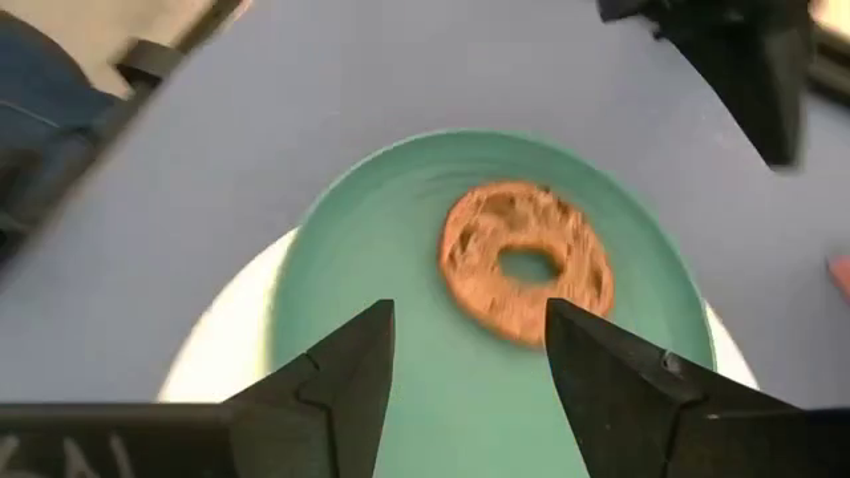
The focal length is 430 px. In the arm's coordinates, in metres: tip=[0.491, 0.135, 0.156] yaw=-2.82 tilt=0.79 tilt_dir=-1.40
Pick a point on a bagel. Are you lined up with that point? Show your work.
Bagel: pixel (523, 266)
Spot straight below the gripper: (405, 379)
Gap right in the image ≈ 0.071 m
Gap up in the image ≈ 0.068 m
Image right, in the arm's axes = (cos(yaw), sin(yaw)) = (cos(-2.82), sin(-2.82)) = (-0.949, -0.316)
Image up, in the arm's axes = (-sin(yaw), cos(yaw)) = (0.316, -0.949)
Move = gap right × image right + gap up × image up = 0.071 × (-0.949, -0.316) + 0.068 × (0.316, -0.949) = (-0.046, -0.087) m
New position = tip + move = (0.491, 0.135) + (-0.046, -0.087) = (0.445, 0.048) m
Length of the move = √((-0.046)² + (-0.087)²) = 0.098 m
Lined up (within 0.02 m)? 0.098 ≥ 0.02, so no
